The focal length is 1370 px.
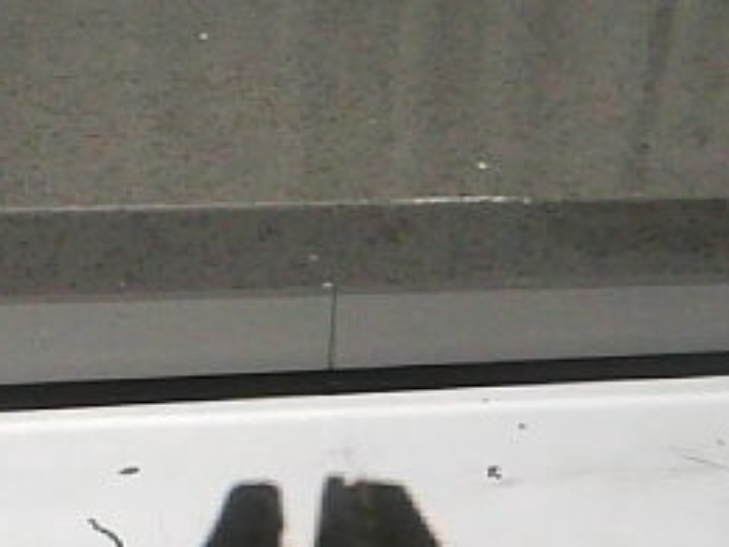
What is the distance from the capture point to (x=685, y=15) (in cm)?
77.9

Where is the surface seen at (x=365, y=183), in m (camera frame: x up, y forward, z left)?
(0.037, 0.567, -0.001)

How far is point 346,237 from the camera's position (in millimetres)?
559

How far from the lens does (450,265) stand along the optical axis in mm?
573

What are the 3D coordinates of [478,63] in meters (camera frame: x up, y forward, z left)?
(0.106, 0.696, -0.057)

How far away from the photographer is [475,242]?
0.570 m

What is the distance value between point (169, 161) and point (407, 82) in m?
0.146

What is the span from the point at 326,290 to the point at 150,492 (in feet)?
0.364

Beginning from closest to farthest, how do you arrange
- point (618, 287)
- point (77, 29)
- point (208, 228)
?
point (208, 228) < point (618, 287) < point (77, 29)

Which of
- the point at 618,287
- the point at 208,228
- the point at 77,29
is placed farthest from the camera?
the point at 77,29

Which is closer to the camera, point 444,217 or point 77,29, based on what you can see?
point 444,217

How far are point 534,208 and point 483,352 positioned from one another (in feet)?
0.251

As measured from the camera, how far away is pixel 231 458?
55.8 cm

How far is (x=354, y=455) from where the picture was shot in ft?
1.851

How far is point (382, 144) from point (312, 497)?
0.527ft

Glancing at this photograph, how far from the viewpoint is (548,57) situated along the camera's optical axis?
0.709m

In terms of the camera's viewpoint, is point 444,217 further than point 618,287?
No

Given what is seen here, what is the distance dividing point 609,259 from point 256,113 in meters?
0.171

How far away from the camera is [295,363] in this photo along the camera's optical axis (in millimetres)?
595

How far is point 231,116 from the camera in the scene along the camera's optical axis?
619mm

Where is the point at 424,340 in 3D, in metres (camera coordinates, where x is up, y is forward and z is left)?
(-0.029, 0.599, -0.026)

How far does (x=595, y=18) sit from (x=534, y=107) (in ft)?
0.470
